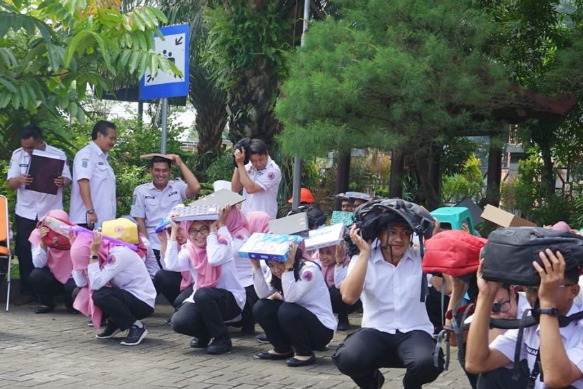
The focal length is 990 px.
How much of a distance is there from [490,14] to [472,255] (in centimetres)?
669

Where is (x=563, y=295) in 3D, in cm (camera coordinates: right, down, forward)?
(115, 43, 424)

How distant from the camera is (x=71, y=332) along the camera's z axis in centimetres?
916

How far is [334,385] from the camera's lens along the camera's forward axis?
726 centimetres

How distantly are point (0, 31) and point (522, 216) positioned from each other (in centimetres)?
610

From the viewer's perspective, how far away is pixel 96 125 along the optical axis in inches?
418

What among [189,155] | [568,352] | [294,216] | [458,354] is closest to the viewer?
[568,352]

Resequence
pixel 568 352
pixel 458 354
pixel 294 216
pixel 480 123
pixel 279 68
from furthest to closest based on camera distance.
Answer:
pixel 279 68
pixel 480 123
pixel 294 216
pixel 458 354
pixel 568 352

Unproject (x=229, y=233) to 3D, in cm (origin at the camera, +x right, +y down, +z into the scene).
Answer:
(-55, 35, 883)

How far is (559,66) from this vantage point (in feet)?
34.5

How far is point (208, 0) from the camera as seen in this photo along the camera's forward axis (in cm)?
1693

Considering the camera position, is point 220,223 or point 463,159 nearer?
point 220,223

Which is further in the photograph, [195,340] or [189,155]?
[189,155]

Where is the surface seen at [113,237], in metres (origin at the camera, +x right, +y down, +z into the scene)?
(-1.56, 0.37, 8.63)

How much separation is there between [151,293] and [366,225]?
3.07 metres

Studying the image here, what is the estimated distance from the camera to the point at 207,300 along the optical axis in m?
8.35

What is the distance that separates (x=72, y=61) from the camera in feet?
35.3

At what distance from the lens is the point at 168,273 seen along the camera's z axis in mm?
10034

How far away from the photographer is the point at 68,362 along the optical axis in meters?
7.69

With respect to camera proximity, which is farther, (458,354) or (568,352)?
(458,354)

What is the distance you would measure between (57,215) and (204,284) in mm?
1884

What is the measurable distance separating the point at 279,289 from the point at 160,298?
152 inches

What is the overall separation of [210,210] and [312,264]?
3.73 ft
